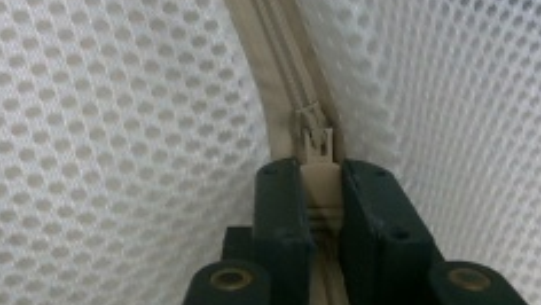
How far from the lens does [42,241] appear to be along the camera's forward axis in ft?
0.325

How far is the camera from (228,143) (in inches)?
3.90

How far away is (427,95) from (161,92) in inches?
2.12

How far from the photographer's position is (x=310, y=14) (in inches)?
3.89

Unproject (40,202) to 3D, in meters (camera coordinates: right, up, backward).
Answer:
(-0.042, -0.009, -0.091)

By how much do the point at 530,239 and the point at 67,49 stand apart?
0.354 feet

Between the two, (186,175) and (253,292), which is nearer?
(253,292)

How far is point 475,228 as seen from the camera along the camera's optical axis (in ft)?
0.370

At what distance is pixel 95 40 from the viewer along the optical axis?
9.2 centimetres

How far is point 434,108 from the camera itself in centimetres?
10.4

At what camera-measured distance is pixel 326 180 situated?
0.096m

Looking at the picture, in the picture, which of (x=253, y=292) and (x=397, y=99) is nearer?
(x=253, y=292)

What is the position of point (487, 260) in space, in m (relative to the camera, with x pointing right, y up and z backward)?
(0.051, -0.025, -0.115)

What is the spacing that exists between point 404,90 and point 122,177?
0.191 feet

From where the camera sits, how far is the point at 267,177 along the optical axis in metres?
0.089

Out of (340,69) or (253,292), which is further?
(340,69)

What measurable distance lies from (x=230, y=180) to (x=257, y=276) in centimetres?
3.6

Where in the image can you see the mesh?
[21, 127]
